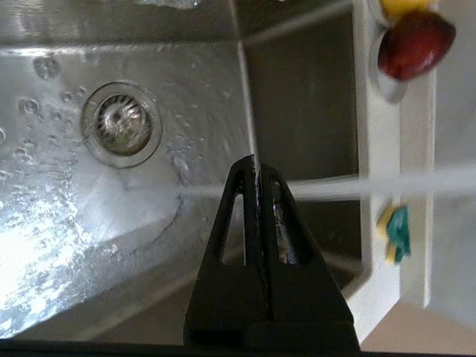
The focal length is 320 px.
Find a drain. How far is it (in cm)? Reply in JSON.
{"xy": [120, 115], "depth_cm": 46.2}
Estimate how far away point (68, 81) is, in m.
0.409
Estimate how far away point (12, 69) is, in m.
0.368
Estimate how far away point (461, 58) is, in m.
0.467
